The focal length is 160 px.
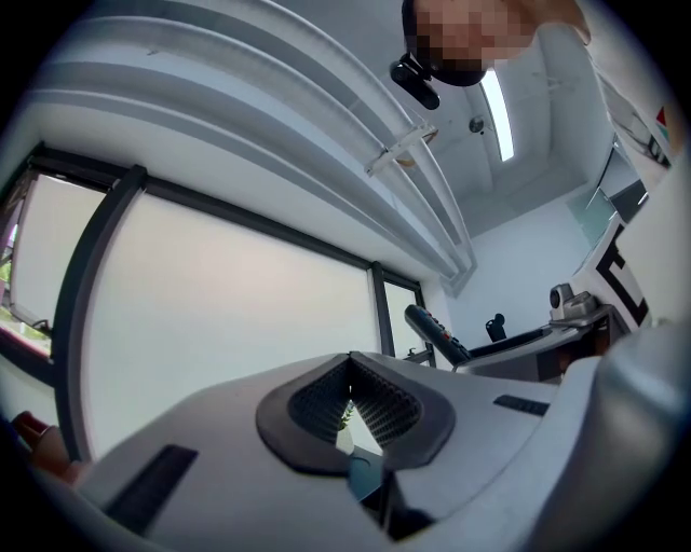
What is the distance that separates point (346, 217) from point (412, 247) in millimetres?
954

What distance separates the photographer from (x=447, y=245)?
5.329 feet

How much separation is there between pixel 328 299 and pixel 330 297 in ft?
0.080

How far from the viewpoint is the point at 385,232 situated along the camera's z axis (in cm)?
117.4

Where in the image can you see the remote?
[436,336]

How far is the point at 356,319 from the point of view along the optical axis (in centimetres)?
112.9

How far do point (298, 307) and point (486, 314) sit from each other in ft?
8.903

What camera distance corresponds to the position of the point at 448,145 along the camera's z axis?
166.3 cm

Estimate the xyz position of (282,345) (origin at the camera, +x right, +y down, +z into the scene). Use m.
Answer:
(-0.306, 0.337, 0.716)

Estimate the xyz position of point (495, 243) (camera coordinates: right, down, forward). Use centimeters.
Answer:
(244.0, -53.0, 210.9)

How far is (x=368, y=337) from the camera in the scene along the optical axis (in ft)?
3.754

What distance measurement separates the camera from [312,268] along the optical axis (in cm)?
101.6

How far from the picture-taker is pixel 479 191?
2.339 meters

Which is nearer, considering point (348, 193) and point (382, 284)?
point (348, 193)

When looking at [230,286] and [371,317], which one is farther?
[371,317]

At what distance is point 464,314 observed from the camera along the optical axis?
227.5 cm

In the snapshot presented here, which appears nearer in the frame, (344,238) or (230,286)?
(230,286)

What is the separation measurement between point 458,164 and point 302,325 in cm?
296.8
